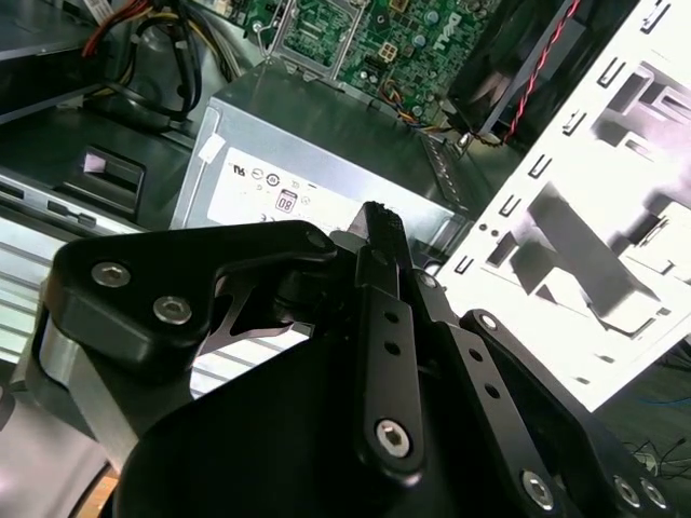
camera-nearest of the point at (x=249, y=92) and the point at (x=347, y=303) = The point at (x=347, y=303)
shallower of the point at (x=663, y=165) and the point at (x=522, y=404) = The point at (x=522, y=404)
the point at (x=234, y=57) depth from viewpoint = 32.3 centimetres
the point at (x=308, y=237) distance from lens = 11.3 centimetres
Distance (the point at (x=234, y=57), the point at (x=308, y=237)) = 26.6 centimetres
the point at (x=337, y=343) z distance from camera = 9.1 centimetres
